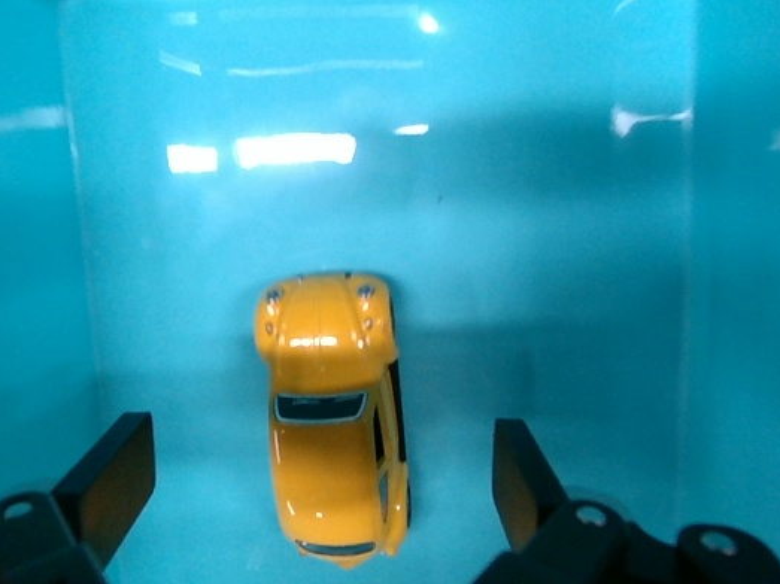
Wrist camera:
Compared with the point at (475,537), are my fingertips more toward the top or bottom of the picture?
Top.
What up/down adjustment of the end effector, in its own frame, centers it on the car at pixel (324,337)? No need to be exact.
Up: 1 in.
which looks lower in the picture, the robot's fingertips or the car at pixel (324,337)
The robot's fingertips.
